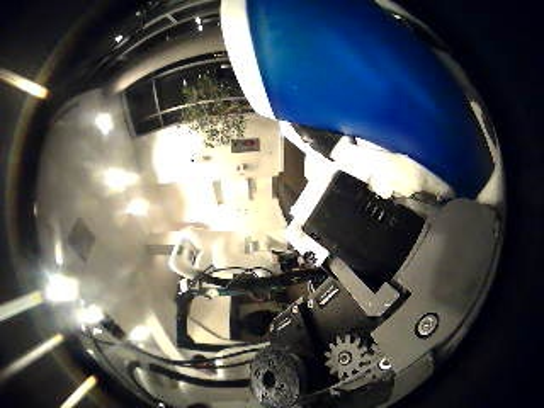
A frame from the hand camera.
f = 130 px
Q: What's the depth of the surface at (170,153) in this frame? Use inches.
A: 105.2 inches
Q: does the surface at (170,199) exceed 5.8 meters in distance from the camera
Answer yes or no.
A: no
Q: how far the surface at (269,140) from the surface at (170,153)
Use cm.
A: 258.5 centimeters
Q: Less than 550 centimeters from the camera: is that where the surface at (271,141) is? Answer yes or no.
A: yes
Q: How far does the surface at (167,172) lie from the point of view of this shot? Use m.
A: 2.888 meters
